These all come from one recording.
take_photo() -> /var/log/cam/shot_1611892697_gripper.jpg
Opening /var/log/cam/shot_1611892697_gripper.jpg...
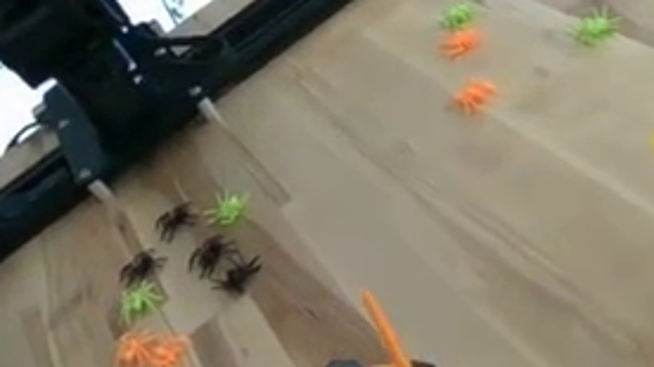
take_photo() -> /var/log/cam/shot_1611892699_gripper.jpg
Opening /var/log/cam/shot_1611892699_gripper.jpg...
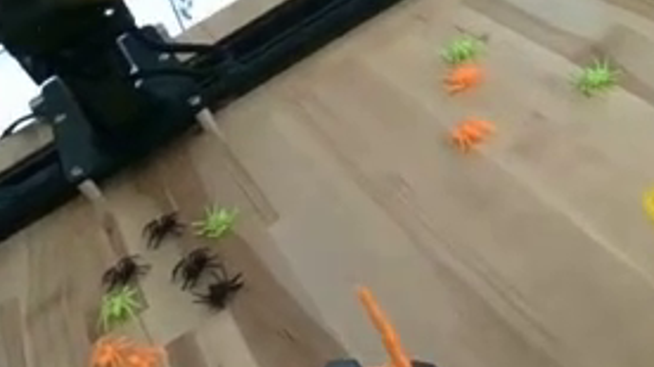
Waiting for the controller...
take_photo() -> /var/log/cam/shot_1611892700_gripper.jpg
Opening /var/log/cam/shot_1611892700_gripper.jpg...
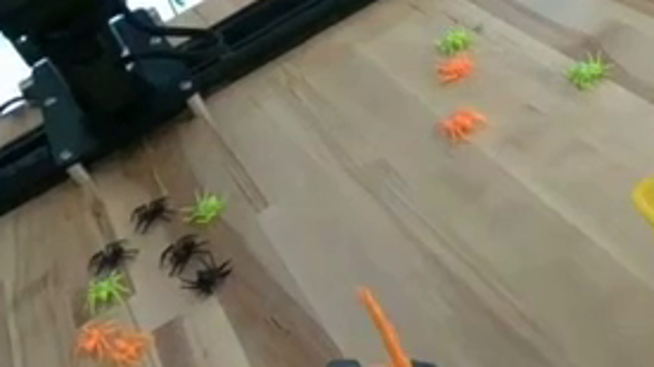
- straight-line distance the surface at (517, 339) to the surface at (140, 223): 29 centimeters
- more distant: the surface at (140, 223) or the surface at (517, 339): the surface at (140, 223)
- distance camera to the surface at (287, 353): 39 centimeters
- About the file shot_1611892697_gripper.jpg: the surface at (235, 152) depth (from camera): 57 centimeters
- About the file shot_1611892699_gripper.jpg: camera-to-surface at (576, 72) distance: 49 centimeters
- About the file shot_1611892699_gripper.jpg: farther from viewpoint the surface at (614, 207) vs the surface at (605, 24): the surface at (605, 24)
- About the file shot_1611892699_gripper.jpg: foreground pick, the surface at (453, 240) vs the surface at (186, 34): the surface at (453, 240)
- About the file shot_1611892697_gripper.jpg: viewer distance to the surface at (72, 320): 51 centimeters
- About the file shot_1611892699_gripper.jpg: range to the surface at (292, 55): 65 centimeters
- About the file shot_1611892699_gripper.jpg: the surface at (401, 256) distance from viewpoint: 43 centimeters
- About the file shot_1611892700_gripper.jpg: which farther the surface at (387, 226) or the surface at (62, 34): the surface at (62, 34)
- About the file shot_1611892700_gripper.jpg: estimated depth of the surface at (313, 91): 58 centimeters
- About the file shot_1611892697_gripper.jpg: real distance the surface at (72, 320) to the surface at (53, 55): 19 centimeters
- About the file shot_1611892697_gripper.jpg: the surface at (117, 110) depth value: 60 centimeters
